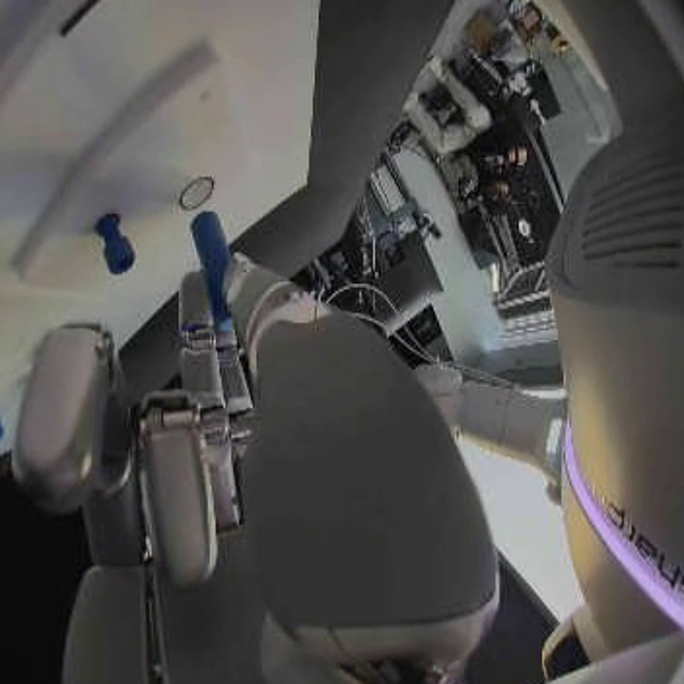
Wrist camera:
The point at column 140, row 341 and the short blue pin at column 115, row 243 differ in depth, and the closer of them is the short blue pin at column 115, row 243.
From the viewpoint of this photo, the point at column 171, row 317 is 26.9cm away.
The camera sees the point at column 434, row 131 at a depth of 214.4cm.
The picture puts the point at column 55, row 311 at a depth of 8.7cm.
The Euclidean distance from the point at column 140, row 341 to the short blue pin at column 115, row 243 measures 21.8cm.
